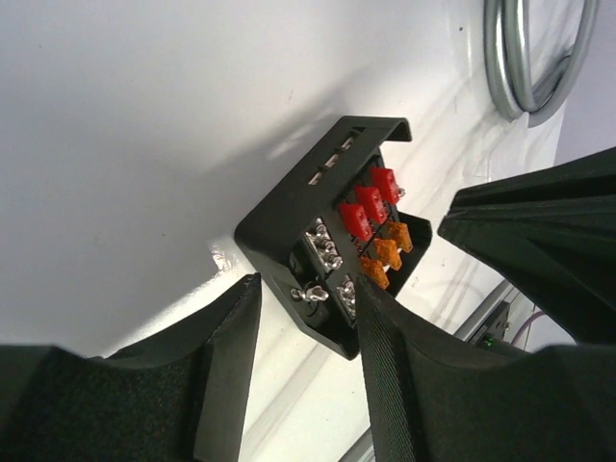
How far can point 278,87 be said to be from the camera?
152 millimetres

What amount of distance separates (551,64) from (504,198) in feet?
1.201

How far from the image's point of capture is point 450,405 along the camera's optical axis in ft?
0.150

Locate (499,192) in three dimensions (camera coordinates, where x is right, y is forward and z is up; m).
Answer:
(0.074, 0.145, 0.016)

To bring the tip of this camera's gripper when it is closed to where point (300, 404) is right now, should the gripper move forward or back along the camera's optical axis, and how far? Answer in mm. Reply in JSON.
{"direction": "forward", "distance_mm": 73}

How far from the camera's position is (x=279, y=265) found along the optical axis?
13.8 centimetres

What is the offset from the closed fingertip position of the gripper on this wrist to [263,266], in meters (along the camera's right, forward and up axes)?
(-0.012, 0.005, 0.004)

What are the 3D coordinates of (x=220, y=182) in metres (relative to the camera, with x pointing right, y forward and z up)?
(-0.033, 0.144, 0.019)

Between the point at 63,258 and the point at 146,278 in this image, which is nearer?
the point at 63,258

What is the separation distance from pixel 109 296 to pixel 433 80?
21.9cm

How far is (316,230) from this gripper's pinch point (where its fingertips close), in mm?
21

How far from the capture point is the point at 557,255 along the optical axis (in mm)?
126

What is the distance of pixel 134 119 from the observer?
0.379ft

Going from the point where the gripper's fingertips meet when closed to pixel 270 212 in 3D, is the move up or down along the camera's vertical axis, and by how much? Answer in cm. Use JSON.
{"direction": "up", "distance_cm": 2.6}

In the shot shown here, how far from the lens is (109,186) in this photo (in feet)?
0.379

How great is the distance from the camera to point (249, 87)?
0.142 m

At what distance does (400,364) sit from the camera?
0.060 meters

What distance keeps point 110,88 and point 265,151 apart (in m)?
0.062

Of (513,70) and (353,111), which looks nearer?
(353,111)

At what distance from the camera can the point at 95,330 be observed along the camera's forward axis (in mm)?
124

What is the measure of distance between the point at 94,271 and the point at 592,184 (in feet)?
0.540

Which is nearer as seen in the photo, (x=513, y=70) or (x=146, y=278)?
(x=146, y=278)

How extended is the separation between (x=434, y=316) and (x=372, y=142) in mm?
241

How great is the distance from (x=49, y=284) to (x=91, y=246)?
1.6 centimetres

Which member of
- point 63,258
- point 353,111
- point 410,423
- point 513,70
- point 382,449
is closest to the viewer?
point 410,423

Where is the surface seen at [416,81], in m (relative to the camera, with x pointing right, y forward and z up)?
(0.064, 0.223, 0.090)

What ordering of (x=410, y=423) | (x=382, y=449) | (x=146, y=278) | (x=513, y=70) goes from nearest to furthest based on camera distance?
(x=410, y=423) → (x=382, y=449) → (x=146, y=278) → (x=513, y=70)
